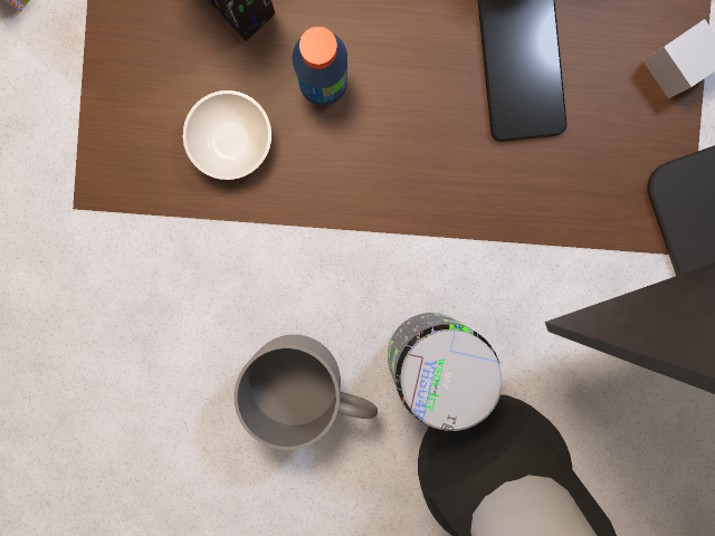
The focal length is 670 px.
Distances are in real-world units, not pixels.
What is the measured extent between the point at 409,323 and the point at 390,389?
78mm

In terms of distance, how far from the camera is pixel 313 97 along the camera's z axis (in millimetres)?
618

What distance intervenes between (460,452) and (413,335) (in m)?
0.11

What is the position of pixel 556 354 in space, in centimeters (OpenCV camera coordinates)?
(19.3, 8.4, 65.3)

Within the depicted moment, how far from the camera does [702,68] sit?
0.61 meters

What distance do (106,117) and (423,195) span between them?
1.040 feet

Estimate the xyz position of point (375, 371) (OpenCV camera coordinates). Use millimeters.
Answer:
(18, 101, 651)

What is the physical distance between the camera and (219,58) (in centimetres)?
64.3

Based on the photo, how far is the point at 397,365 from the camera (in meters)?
0.53

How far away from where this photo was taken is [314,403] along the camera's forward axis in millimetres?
647

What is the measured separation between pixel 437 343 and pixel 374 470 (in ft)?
0.66

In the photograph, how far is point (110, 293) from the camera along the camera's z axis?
0.65 meters

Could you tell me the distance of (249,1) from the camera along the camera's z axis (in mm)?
574

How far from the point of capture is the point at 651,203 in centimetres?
64.7

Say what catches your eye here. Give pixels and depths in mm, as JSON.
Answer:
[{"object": "jar", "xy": [444, 372], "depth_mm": 515}, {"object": "bowl", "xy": [227, 134], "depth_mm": 640}, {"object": "cube", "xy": [687, 59], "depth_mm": 605}]
